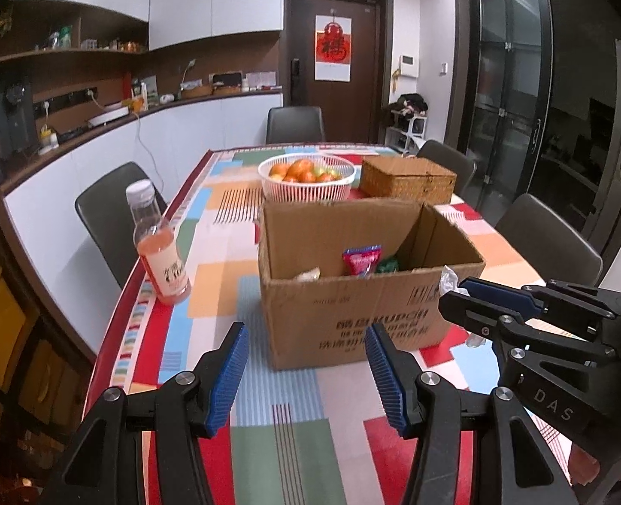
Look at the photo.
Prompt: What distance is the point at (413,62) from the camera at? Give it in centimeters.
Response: 184.9 cm

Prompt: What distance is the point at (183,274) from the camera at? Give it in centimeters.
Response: 38.2 cm

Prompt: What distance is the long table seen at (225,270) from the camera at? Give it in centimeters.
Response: 45.4 cm

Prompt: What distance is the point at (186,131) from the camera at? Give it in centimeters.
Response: 172.3 cm

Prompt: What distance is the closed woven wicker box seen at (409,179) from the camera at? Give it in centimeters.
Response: 61.5 cm

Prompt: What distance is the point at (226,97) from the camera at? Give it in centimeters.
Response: 164.5 cm

